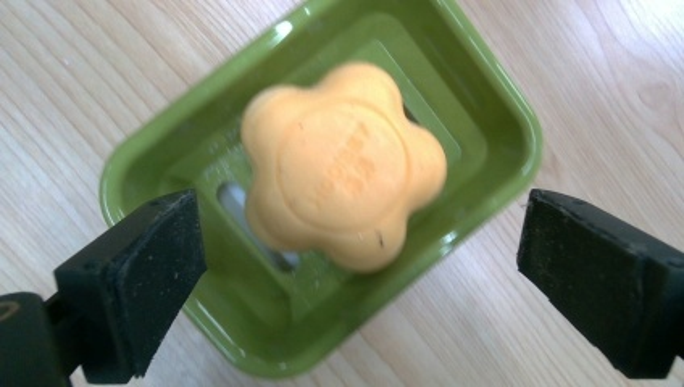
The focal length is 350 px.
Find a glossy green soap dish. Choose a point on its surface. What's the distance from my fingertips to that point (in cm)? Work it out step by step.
Where the fingertips would meet: at (368, 220), depth ≈ 11.2 cm
Glossy green soap dish: at (276, 315), depth ≈ 12.5 cm
Ahead = object depth − fingertip depth = 12.5 − 11.2 = 1.3 cm
Right of the fingertips ≈ -3.2 cm
Down from the fingertips ≈ 3.5 cm
Distance = √(ahead² + right² + down²) = √(1.3² + (-3.2)² + 3.5²) = 4.9 cm
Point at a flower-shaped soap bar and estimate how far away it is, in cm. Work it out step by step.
Position in the image: (350, 163)
Edges: (340, 67), (349, 268)
Apparent size = √((349 − 340)² + (268 − 67)²) = 201 px
Actual size ≈ 5.9 cm
Depth = focal length × actual size ÷ apparent size = 350 × 5.9 ÷ 201 = 10.3 cm
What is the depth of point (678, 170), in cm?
15.8
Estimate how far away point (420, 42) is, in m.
0.125
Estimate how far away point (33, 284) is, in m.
0.138
